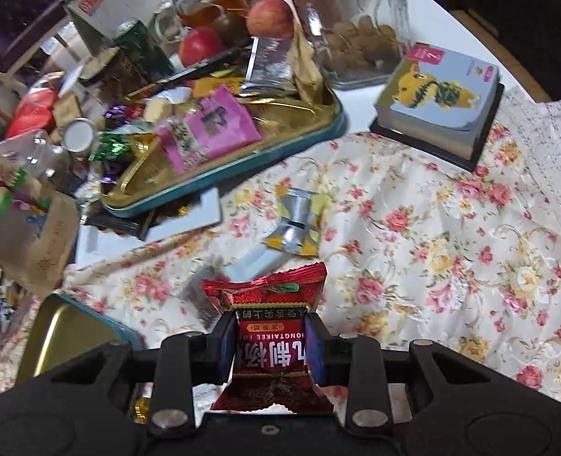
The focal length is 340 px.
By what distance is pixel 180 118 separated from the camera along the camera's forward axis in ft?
1.171

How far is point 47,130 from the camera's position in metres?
0.513

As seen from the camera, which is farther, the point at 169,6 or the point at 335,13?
the point at 169,6

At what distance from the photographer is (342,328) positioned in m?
0.275

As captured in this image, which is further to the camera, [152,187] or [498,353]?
[152,187]

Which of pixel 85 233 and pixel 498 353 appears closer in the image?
pixel 498 353

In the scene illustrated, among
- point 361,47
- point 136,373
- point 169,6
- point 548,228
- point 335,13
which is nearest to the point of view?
point 136,373

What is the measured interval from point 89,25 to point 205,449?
0.598m

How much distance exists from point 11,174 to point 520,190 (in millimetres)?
634

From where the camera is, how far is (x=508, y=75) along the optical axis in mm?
335

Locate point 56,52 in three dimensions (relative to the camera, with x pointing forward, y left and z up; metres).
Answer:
(2.019, 1.771, 1.415)

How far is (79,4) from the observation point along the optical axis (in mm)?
394

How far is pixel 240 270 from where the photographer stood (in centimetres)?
31.6

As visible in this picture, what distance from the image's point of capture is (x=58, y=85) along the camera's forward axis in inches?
23.66

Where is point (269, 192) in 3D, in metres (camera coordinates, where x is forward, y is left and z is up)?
(0.352, 0.011, 0.037)

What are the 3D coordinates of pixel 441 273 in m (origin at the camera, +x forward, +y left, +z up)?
(0.270, -0.139, -0.038)

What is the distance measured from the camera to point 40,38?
151.3cm

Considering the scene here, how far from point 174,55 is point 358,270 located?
50.3cm

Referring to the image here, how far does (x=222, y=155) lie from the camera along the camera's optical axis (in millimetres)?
352

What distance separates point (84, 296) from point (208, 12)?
527 millimetres

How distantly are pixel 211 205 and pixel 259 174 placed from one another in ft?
0.201

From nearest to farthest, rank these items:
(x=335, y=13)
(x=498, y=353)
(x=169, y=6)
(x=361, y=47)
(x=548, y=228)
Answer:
1. (x=498, y=353)
2. (x=548, y=228)
3. (x=335, y=13)
4. (x=361, y=47)
5. (x=169, y=6)

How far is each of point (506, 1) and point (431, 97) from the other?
25.98 inches
